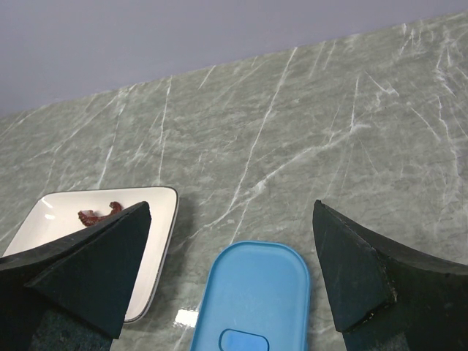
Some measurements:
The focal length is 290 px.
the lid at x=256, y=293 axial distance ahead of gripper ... 0.6 cm
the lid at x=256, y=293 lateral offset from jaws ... right: 2.1 cm
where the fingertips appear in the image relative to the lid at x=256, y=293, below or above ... above
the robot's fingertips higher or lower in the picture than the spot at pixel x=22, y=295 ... higher
